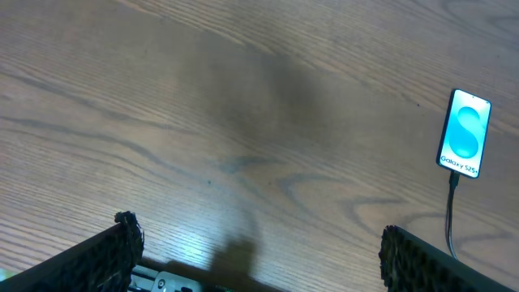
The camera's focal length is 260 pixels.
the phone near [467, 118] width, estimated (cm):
7.8
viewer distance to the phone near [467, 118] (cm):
47.8
